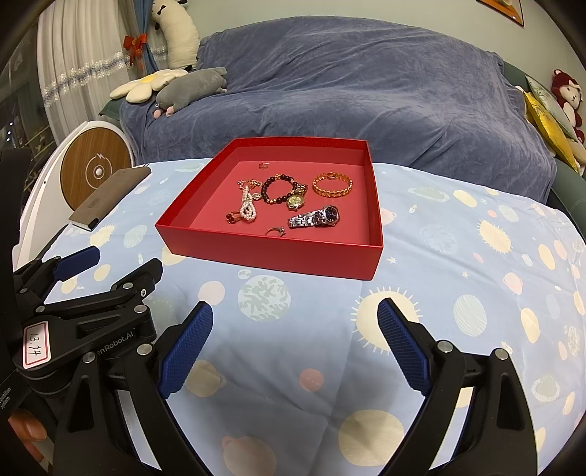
Question: How far is the red tray at [271, 257] from me, looking through this camera?
A: 21.6 cm
B: 40.5 cm
Answer: A

Question: between the silver watch at [315, 217] and the dark notebook at [106, 193] which is further from camera
A: the dark notebook
B: the silver watch
Answer: A

Question: Calculate the distance from the dark notebook at [106, 193] to the silver watch at [315, 217].
A: 130.6 cm
B: 65.9 cm
C: 46.9 cm
D: 92.8 cm
Answer: C

